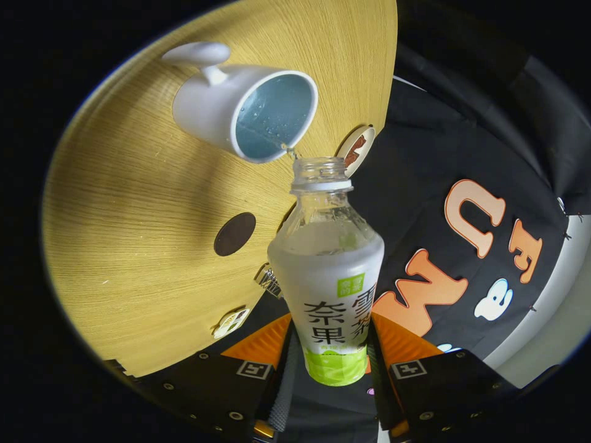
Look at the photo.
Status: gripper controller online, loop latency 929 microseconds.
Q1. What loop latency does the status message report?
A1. 929 microseconds

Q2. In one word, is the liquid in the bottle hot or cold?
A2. Unknown

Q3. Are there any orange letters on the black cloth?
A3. Yes, there are orange letters on the black cloth.

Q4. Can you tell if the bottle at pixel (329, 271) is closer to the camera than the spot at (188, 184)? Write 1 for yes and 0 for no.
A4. 1

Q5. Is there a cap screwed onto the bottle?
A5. No, the top of the bottle is open.

